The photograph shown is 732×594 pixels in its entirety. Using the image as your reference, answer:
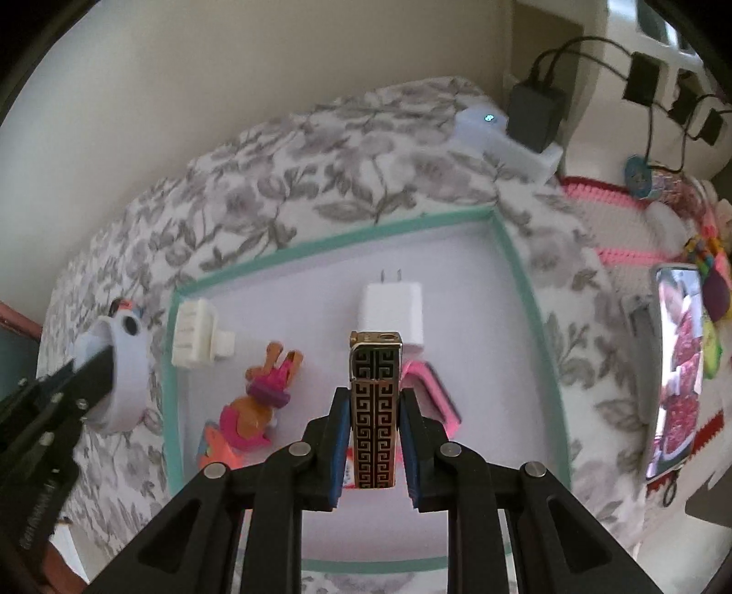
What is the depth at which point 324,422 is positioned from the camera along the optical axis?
9.6 centimetres

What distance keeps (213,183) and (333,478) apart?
1.341ft

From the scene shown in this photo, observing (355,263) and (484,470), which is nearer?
(484,470)

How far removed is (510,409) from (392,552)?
131mm

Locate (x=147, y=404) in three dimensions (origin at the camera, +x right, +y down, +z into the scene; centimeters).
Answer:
(-24.9, 9.2, 22.9)

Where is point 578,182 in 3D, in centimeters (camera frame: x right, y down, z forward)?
(22.8, -15.4, 21.8)

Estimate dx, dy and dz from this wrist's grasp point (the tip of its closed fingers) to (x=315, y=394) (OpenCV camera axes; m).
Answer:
(-0.041, 0.016, 0.067)

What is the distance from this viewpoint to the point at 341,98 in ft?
1.09

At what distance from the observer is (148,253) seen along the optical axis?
309 millimetres

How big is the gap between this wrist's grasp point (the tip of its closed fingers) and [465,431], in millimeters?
80

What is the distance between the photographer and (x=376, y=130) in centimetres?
28.5

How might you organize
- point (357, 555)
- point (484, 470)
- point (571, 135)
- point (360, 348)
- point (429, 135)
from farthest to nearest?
point (429, 135) > point (571, 135) > point (357, 555) > point (360, 348) > point (484, 470)

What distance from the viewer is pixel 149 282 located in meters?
0.28

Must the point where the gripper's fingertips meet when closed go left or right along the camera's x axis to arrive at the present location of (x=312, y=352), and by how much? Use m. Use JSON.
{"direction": "left", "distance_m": 0.045}

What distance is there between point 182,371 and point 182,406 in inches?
1.34

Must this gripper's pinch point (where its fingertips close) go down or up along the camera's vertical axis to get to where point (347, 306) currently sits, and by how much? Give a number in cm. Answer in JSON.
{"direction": "up", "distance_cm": 4.8}

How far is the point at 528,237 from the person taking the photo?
0.674 ft

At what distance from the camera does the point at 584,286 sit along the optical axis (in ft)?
0.60

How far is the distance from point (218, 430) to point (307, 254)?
6.04 inches

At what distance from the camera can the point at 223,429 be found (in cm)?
16.2

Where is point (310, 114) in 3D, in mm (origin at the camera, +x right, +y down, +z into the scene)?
(-91, -311, 331)

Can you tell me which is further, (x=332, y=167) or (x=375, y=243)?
(x=332, y=167)

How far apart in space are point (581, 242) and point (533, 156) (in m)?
0.09

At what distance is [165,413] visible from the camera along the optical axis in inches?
7.36

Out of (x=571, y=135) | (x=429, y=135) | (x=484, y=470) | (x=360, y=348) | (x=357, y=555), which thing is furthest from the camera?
(x=429, y=135)

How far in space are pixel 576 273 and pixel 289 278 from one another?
0.804 ft

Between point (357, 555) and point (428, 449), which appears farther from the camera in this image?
point (357, 555)
